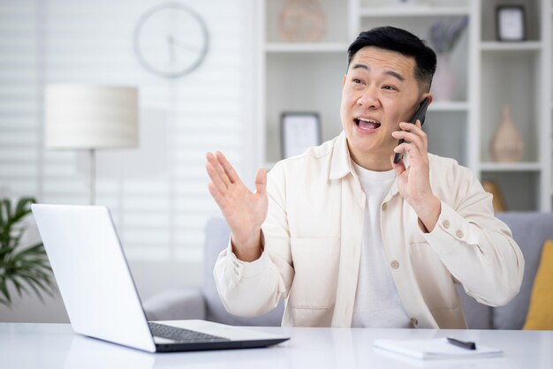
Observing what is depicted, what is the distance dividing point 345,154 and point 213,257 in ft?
3.18

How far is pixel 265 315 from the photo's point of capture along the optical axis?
2.70 meters

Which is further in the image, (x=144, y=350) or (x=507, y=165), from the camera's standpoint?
(x=507, y=165)

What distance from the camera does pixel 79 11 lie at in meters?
4.21

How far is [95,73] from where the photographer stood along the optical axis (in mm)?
4207

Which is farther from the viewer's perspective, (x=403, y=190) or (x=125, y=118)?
(x=125, y=118)

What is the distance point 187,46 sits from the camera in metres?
4.16

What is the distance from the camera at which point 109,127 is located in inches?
140

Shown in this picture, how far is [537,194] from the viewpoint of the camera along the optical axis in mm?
3822

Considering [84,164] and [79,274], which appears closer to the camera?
[79,274]

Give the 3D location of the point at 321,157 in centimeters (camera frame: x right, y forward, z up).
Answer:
(12, 201, 7)

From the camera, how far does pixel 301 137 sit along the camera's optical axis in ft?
12.8

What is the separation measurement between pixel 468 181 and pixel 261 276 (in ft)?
2.09

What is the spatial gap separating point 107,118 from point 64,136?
218mm

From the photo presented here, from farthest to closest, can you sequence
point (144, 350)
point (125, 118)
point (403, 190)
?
point (125, 118)
point (403, 190)
point (144, 350)

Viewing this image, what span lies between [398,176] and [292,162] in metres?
0.40

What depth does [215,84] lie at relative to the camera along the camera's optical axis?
4168 millimetres

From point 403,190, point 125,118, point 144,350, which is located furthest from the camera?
point 125,118

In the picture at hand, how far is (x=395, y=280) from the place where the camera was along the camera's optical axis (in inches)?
71.7

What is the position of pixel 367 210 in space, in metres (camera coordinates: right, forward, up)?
(0.23, 1.93, -0.07)

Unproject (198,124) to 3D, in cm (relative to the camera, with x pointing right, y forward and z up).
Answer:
(-43, 418, 33)

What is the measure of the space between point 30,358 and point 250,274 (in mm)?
519

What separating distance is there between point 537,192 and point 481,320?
4.47 ft
